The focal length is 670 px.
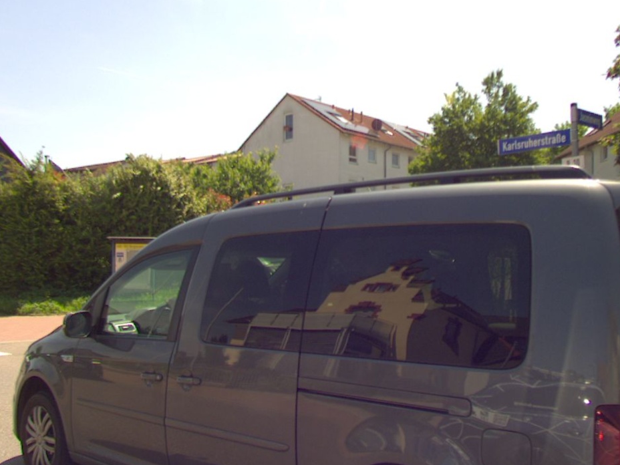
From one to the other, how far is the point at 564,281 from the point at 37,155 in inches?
719

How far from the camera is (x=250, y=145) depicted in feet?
181

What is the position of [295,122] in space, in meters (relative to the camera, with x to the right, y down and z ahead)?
(-1.03, -8.23, 51.72)

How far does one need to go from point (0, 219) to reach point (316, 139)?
33623 mm

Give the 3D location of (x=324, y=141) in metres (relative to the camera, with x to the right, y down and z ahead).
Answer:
(1.12, -6.57, 49.64)

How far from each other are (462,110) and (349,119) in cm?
1457

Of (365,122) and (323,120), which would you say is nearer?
(323,120)

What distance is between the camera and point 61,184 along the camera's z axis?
1860cm

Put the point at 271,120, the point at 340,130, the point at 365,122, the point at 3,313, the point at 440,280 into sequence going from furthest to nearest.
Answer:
the point at 365,122
the point at 271,120
the point at 340,130
the point at 3,313
the point at 440,280

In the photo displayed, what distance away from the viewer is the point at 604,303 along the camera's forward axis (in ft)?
6.85

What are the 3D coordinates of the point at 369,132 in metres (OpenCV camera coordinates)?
(4.90, -7.82, 53.92)

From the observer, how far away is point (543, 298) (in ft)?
7.22

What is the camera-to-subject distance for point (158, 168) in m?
19.5

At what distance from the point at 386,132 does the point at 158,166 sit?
40.2 metres

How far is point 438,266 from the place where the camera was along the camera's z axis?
7.97 ft

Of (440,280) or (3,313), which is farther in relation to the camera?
(3,313)

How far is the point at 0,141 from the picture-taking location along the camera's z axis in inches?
1436

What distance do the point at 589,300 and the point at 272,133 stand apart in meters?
52.1

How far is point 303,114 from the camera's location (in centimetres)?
5120

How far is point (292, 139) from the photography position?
170 feet

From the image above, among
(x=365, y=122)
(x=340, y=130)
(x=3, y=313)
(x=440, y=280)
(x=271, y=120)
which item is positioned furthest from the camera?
(x=365, y=122)

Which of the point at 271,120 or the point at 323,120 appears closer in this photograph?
the point at 323,120

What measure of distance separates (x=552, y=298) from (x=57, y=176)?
18.8 metres
